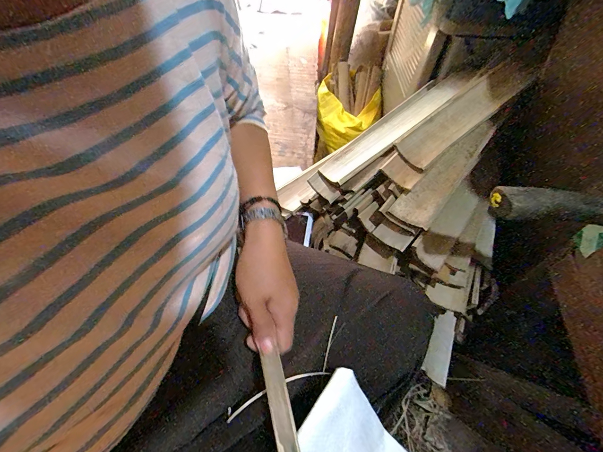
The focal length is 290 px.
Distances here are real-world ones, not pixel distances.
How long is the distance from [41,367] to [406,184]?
19.42 inches

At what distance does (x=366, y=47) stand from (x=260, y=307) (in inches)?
44.26

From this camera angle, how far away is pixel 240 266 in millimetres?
296

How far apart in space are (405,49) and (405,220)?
617mm

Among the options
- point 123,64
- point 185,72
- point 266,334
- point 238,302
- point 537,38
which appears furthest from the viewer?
point 537,38

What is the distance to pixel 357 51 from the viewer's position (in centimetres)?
112.0

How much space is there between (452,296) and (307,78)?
93.8cm

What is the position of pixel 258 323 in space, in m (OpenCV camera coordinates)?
(-0.042, 0.095, 0.285)

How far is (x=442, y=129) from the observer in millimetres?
528

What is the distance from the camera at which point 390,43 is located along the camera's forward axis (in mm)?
938

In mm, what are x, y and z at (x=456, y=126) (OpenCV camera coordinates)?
(286, -183, 523)

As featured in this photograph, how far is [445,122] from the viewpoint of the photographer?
1.740 ft

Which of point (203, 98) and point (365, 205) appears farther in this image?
point (365, 205)

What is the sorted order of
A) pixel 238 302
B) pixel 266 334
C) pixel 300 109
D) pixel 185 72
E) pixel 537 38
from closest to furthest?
pixel 185 72, pixel 266 334, pixel 238 302, pixel 537 38, pixel 300 109

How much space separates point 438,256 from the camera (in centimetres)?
50.4

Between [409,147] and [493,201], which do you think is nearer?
[493,201]

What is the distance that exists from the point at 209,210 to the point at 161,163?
0.173 ft

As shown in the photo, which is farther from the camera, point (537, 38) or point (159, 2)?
point (537, 38)

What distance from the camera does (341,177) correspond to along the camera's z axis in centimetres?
53.5

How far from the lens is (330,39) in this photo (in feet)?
3.38

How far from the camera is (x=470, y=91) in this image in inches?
21.53

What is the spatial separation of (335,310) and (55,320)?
313 mm

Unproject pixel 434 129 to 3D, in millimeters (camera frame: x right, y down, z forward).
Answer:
(246, -179, 525)
